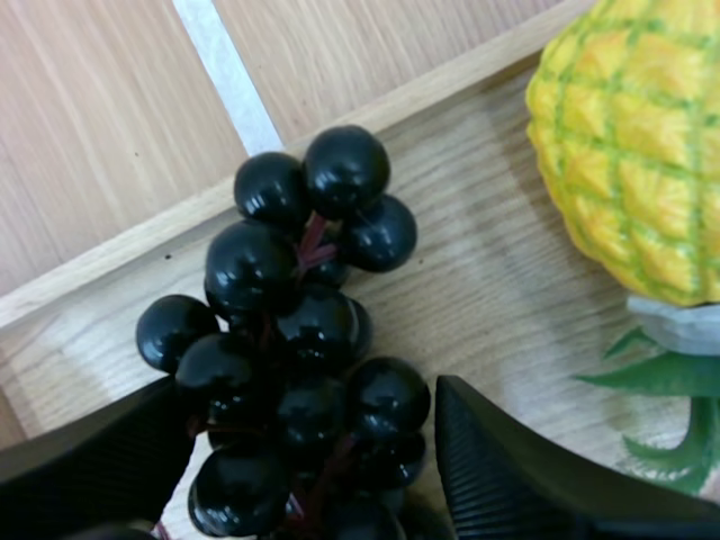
(1) What's the camera depth reading for the grapes near 296,336? Measure in centimetres. Return JSON.
Solution: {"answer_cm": 10.1}
(2) I need to know if the pineapple near 637,147 is closer than 4.2 cm to the camera. Return JSON.
Solution: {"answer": false}
(3) Estimate the distance between the camera and the spot at 653,398. Measure in centimetres. Return JSON.
Solution: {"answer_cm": 12.9}
(4) How far back from the lens is the spot at 453,401? Measure in centimetres. Return JSON.
Solution: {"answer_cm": 10.3}
